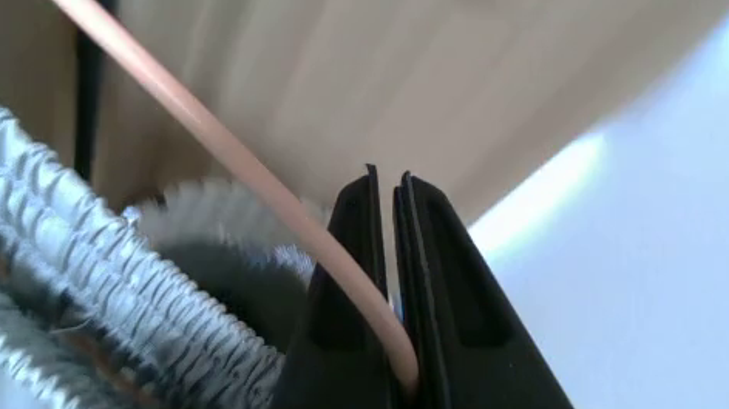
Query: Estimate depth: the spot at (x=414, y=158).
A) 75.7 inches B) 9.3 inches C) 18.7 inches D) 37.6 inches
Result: D)
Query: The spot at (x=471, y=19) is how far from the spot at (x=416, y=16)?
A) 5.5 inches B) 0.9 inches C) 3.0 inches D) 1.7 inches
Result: C)
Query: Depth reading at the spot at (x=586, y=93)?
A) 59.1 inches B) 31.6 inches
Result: B)
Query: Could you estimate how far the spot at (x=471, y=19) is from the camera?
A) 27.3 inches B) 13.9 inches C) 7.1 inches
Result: A)
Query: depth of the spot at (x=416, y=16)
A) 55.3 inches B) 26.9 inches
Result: B)
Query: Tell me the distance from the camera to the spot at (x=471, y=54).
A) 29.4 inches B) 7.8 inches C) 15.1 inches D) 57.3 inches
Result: A)
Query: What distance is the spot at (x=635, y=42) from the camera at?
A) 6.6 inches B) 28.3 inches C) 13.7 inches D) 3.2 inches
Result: B)
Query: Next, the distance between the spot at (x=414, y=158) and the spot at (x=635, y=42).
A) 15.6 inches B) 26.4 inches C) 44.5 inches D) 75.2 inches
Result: A)
